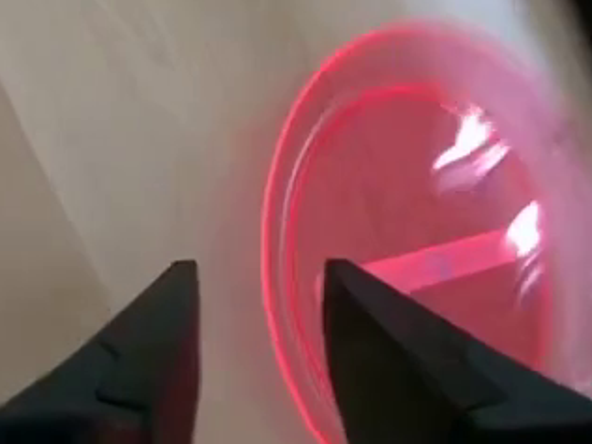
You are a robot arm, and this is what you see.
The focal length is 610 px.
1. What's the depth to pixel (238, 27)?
18 centimeters
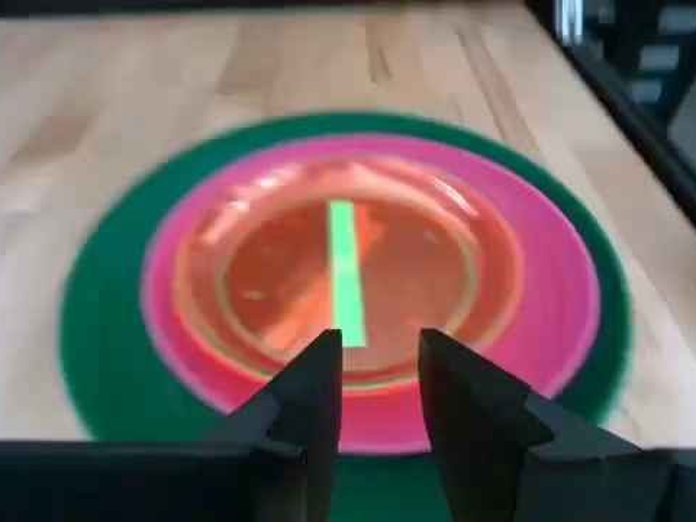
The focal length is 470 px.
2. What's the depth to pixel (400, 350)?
20 centimeters
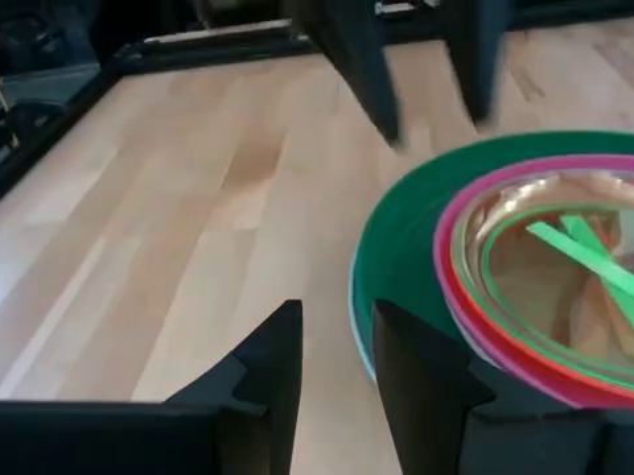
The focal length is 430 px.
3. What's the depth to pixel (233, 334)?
26 centimeters
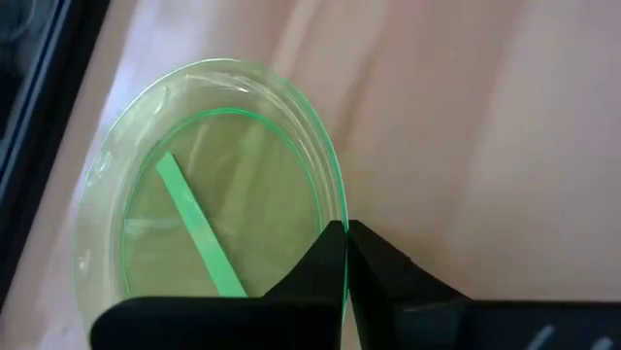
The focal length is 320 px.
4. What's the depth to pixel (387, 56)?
13 centimeters
